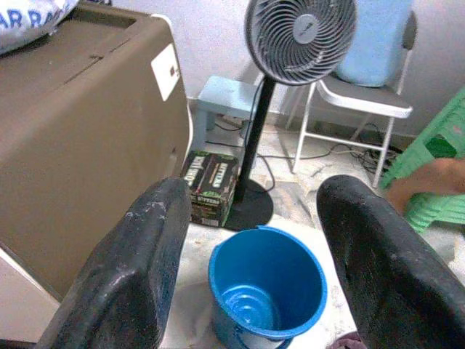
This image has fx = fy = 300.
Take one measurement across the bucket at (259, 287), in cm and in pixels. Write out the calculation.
True size ≈ 27.2 cm
Opposite edges: (210, 287), (326, 287)
Apparent size = 326 − 210 = 116 px
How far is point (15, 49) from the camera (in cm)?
29.4
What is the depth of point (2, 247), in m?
0.158
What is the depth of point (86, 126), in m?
0.227
